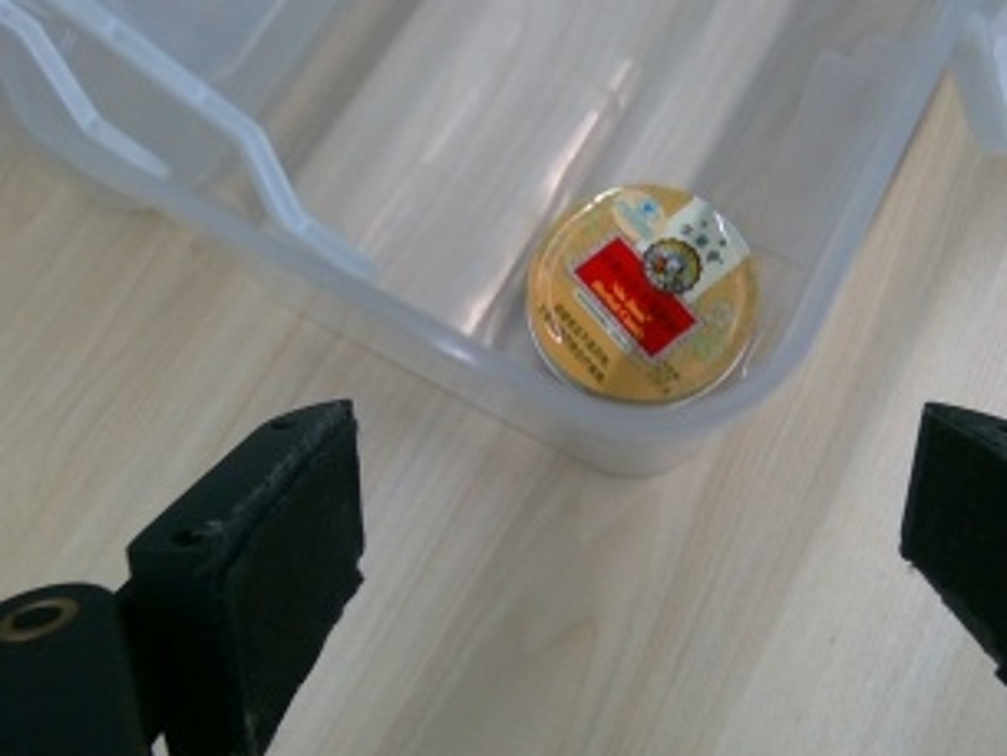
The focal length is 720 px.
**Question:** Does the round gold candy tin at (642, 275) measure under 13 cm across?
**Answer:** Yes.

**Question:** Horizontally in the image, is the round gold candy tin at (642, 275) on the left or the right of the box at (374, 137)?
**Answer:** Right.

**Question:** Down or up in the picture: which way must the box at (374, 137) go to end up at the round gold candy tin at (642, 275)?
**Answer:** Down.

